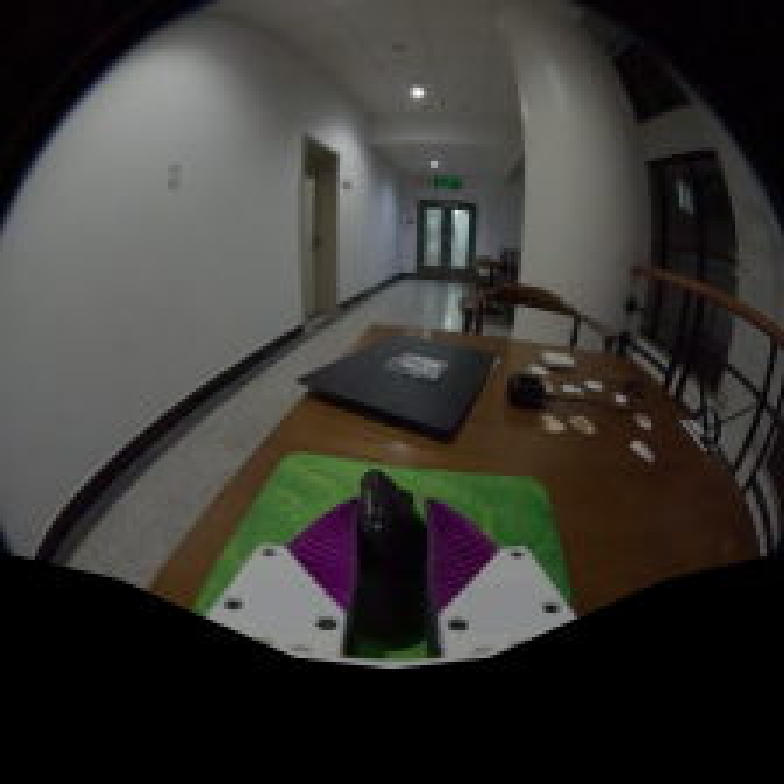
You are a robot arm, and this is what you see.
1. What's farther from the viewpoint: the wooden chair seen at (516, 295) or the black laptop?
wooden chair
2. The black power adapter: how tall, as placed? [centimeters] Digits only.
3.3
